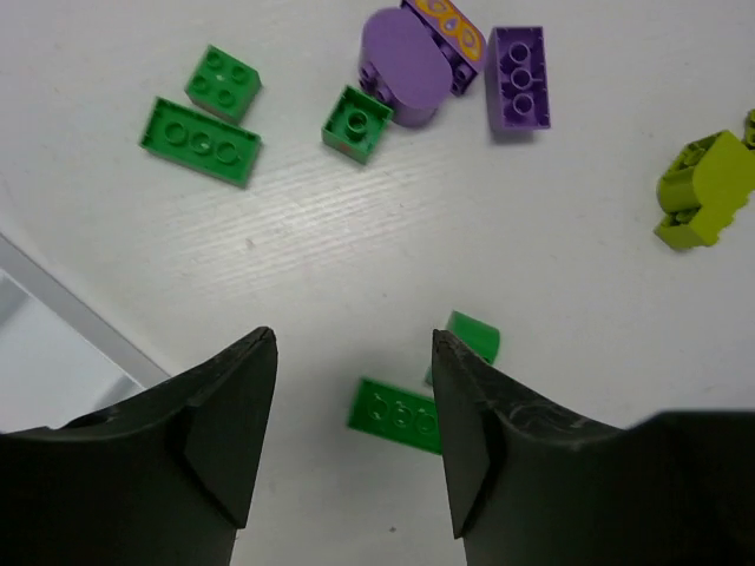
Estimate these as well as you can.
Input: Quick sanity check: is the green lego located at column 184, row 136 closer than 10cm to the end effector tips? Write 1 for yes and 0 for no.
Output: 0
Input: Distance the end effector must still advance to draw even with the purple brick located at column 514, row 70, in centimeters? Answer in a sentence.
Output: Projected onto the approach axis, the distance from the fingertips to the purple brick located at column 514, row 70 comes to 20.6cm.
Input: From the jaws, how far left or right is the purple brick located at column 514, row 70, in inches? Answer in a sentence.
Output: The left/right displacement of the purple brick located at column 514, row 70 relative to the tool tip is 3.7in right.
